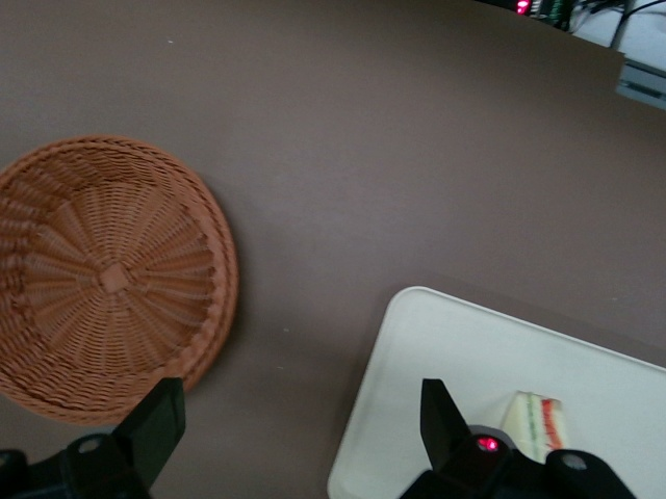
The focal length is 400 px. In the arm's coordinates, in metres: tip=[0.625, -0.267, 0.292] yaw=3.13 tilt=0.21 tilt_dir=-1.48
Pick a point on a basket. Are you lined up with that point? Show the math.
Basket: pixel (119, 267)
Spot straight below the gripper: (330, 313)
Gap right in the image ≈ -0.233 m
Gap up in the image ≈ 0.055 m
Image right, in the arm's axes = (cos(yaw), sin(yaw)) = (cos(3.13), sin(3.13)) = (-1.000, 0.012)
Image up, in the arm's axes = (-sin(yaw), cos(yaw)) = (-0.012, -1.000)
Move = gap right * image right + gap up * image up = -0.233 * (-1.000, 0.012) + 0.055 * (-0.012, -1.000) = (0.232, -0.058) m
Goal = tip + move = (0.625, -0.267) + (0.232, -0.058) = (0.857, -0.325) m
Length of the move = sqrt(0.232^2 + (-0.058)^2) = 0.239 m
Lined up (within 0.02 m)? 0.239 >= 0.02, so no
